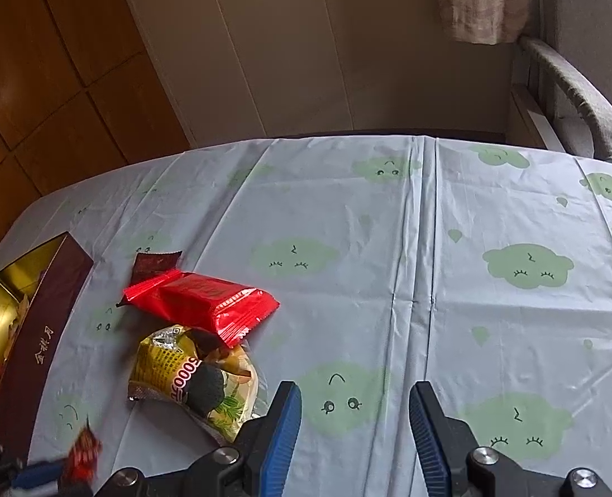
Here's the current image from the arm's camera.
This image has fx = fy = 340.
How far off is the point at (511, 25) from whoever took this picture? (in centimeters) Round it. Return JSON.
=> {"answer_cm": 69}
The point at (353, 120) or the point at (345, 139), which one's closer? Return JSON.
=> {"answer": "point at (345, 139)"}
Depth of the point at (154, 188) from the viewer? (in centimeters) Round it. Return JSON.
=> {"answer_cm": 44}
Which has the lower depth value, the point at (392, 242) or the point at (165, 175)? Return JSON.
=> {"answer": "point at (392, 242)"}
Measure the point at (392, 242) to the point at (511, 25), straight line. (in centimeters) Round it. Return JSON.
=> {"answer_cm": 91}
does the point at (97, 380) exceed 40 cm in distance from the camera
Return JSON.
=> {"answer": false}
